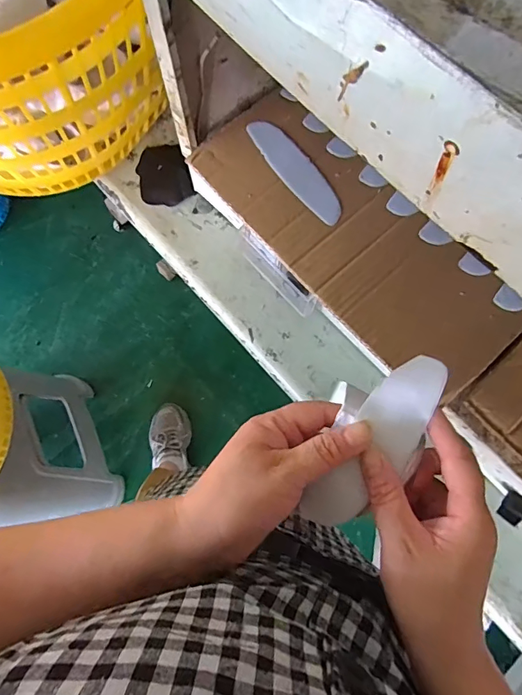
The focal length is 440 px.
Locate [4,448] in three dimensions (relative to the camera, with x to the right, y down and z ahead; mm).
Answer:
(-397, 157, 680)

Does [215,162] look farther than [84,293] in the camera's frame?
No

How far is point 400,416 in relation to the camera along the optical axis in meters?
0.271

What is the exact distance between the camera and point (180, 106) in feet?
1.430

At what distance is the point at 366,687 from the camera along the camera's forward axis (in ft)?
0.641

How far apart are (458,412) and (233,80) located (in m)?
0.432

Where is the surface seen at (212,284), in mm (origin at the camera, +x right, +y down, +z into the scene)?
(-64, -82, 571)

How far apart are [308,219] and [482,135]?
29.9cm

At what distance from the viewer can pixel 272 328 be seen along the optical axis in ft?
1.826

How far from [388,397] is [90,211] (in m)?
1.341

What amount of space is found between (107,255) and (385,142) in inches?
49.53

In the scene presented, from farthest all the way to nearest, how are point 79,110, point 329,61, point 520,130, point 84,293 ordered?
point 84,293 → point 79,110 → point 329,61 → point 520,130

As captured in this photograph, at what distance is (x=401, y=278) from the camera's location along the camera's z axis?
46.8cm

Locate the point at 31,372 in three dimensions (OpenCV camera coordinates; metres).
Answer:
(-0.662, 0.071, 1.266)

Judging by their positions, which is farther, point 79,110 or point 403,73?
point 79,110

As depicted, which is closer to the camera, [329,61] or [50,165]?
[329,61]

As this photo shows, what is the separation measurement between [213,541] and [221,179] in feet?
1.250

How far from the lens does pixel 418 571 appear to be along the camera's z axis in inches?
9.47

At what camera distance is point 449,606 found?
235 mm

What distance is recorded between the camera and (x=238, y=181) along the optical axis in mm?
487

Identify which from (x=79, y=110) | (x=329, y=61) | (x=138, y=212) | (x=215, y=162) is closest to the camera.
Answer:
(x=329, y=61)

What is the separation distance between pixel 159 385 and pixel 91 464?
31.6 cm

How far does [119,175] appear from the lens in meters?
0.600
